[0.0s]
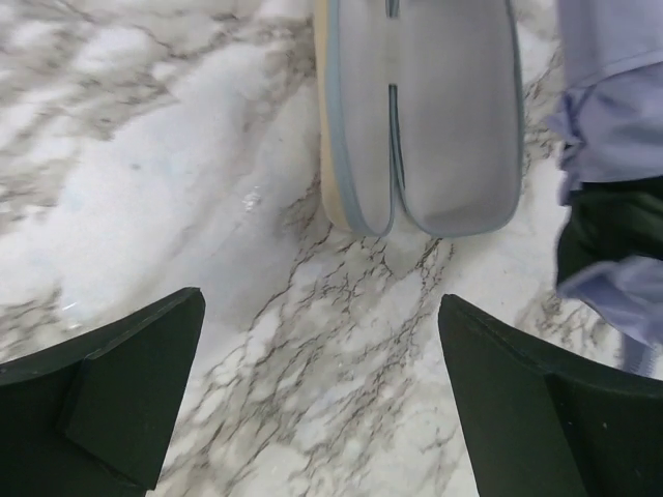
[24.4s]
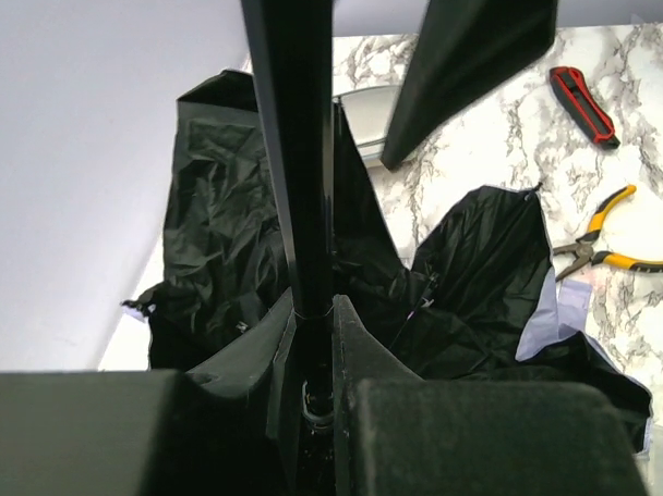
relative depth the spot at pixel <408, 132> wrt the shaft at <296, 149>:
109 mm
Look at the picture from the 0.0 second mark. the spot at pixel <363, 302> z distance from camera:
271 mm
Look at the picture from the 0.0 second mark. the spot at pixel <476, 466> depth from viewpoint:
109 mm
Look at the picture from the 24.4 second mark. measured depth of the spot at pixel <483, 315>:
359 mm
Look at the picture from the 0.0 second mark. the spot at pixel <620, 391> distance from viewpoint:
60 mm
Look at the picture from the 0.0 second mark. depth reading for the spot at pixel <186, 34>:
240 mm
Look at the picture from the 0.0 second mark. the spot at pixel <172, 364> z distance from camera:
123 mm
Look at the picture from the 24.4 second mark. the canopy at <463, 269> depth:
362 mm
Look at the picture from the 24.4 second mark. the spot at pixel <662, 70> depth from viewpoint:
582 mm
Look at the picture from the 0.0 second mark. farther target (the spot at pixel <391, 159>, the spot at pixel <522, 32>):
the spot at pixel <522, 32>
